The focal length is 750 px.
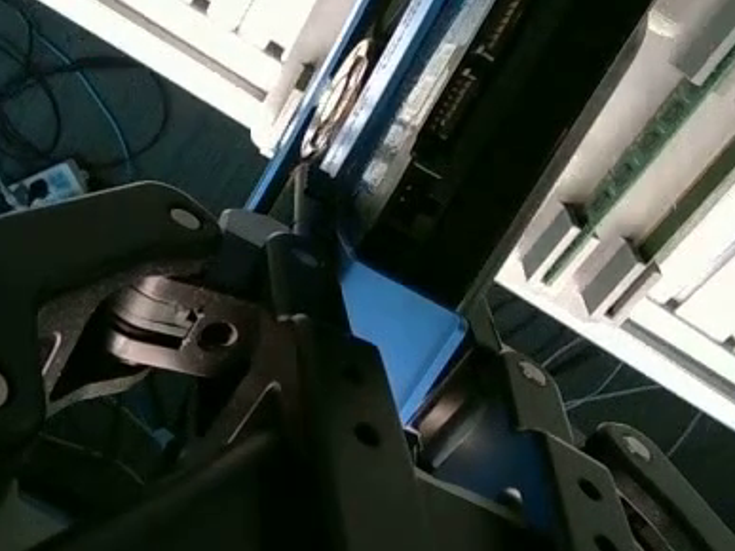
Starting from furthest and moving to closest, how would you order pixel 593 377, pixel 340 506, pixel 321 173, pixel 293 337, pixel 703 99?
pixel 593 377
pixel 703 99
pixel 321 173
pixel 293 337
pixel 340 506

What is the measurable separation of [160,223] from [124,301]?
0.012 metres

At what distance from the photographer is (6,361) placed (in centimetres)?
7.2

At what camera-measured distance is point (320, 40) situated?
1.117 ft

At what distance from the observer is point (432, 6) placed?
0.500ft

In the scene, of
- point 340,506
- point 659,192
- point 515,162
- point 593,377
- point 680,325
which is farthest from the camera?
point 593,377

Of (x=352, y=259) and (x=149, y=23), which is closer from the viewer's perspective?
(x=352, y=259)

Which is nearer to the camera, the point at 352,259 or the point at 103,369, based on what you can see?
the point at 103,369

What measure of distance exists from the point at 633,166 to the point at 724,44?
0.060 metres

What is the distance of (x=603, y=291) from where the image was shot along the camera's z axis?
0.389 metres

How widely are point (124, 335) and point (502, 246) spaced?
6.5cm

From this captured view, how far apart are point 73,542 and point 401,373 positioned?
7.9 cm

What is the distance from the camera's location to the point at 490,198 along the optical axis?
12.9 cm

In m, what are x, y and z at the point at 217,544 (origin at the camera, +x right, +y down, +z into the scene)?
(-0.014, 0.025, 0.070)

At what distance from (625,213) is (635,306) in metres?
0.046

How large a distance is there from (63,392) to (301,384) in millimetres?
39

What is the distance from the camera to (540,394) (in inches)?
4.84

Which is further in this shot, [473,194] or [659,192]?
[659,192]

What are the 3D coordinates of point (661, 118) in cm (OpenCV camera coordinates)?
(12.9, -6.9, 34.8)

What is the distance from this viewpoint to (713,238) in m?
0.391

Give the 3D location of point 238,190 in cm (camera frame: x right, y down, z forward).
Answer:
(-22.0, -14.3, 125.9)

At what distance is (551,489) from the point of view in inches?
3.76

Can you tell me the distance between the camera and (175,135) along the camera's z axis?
1212 mm
